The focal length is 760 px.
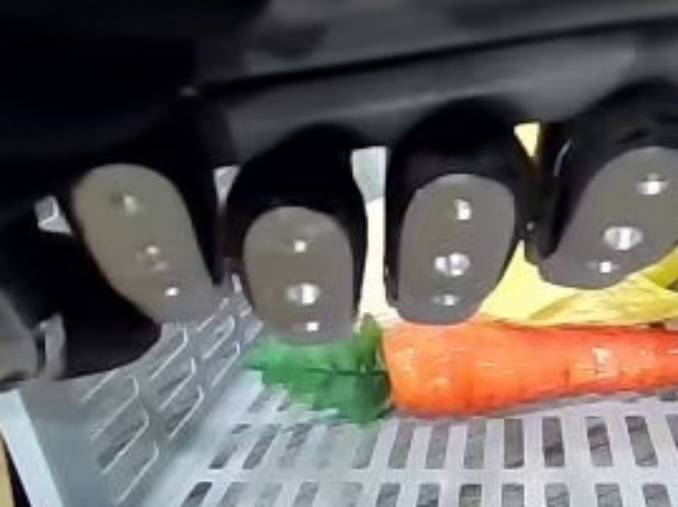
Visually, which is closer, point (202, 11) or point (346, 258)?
point (202, 11)

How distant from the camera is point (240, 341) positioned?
391 mm

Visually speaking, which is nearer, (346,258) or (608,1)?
(608,1)

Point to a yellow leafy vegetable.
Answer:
[616, 296]

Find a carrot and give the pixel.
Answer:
(568, 367)

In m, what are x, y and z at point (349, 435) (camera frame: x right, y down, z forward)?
(0.005, 0.082, 0.339)

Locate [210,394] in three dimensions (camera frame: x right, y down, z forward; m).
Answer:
(-0.062, 0.068, 0.362)

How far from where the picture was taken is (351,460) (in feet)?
1.060

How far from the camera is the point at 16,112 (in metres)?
0.060

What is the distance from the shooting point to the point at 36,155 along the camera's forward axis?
0.066 meters

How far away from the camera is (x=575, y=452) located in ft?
1.015

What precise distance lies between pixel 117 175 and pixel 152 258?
0.014 metres

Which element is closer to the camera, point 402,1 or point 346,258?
point 402,1

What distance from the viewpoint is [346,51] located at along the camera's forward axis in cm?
7.2

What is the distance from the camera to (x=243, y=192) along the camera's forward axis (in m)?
0.085

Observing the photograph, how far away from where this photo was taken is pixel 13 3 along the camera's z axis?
0.175 ft

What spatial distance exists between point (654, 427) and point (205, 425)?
191 millimetres

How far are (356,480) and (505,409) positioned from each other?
0.078 metres
